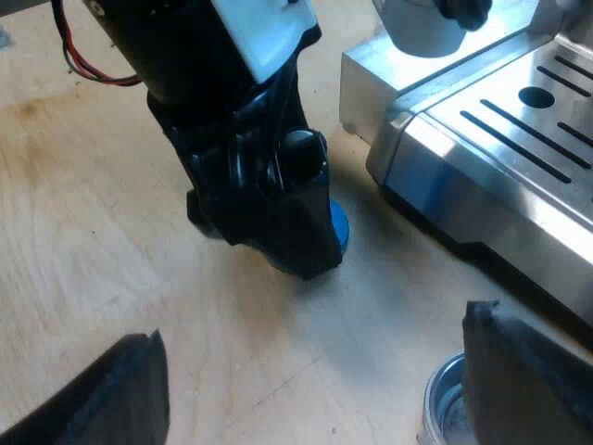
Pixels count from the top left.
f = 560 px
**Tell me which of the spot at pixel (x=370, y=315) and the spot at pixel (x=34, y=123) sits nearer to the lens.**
The spot at pixel (x=370, y=315)

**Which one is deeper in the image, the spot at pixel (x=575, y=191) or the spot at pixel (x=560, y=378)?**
The spot at pixel (x=575, y=191)

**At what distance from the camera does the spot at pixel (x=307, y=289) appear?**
29.3 cm

